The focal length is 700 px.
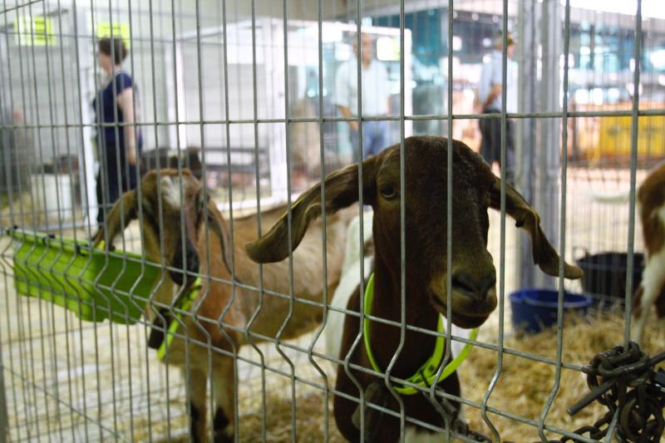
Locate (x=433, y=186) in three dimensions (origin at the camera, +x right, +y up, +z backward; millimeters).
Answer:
(244, 84, -1684)

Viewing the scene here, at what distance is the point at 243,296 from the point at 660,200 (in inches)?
102

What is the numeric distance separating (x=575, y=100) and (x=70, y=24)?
14.5ft

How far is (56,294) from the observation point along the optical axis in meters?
2.86

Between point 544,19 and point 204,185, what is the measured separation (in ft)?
12.7

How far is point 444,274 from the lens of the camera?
157 cm

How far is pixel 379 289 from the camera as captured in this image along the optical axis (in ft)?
6.98

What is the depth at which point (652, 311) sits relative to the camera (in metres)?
5.30

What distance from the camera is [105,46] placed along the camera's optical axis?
17.0 feet

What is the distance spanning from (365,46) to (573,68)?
195cm

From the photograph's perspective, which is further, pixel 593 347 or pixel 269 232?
pixel 593 347

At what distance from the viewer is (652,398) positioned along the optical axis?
1.15 m

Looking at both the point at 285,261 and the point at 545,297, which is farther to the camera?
the point at 545,297

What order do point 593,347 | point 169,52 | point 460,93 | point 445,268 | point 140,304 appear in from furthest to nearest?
1. point 460,93
2. point 169,52
3. point 593,347
4. point 140,304
5. point 445,268

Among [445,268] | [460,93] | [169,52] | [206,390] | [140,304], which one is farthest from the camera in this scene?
[460,93]

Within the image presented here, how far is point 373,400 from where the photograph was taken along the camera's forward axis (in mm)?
1929

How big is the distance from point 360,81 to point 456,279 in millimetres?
463

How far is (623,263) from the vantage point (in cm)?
541

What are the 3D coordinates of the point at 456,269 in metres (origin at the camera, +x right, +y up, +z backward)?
(0.27, -0.10, -1.49)

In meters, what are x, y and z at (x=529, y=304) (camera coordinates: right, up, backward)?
(1.39, -0.59, -4.92)

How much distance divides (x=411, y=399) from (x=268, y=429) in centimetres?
204

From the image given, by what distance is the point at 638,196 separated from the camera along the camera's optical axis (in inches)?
174

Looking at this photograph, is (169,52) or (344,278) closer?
(344,278)
